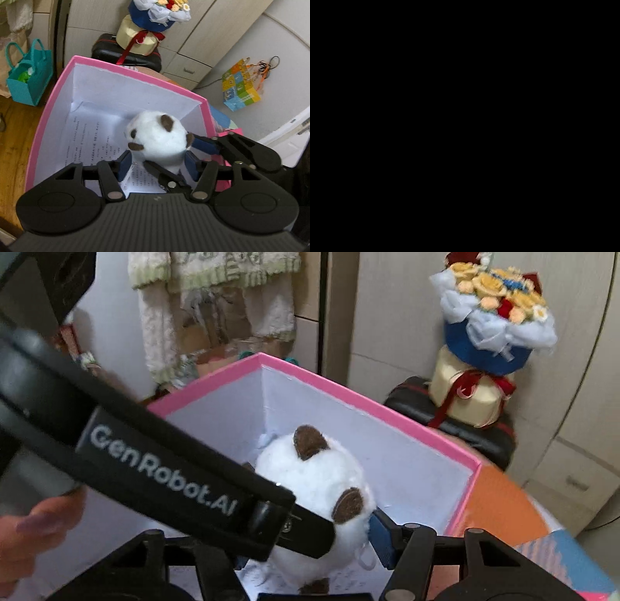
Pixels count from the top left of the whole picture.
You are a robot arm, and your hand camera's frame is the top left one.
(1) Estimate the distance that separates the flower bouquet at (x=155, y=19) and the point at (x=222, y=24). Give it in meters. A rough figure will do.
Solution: Around 0.56 meters, point to point.
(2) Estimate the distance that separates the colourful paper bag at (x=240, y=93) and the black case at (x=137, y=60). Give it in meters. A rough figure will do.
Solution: Around 0.54 meters, point to point.
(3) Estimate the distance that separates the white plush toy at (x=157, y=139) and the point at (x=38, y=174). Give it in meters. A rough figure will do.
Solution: Around 0.12 meters, point to point.
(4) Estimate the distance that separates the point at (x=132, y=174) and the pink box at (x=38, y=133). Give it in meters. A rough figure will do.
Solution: Around 0.15 meters, point to point.
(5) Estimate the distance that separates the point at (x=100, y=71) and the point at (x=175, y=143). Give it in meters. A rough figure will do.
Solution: Around 0.13 meters, point to point.
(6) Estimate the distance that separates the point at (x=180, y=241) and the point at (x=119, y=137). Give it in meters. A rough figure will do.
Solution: Around 0.21 meters, point to point.
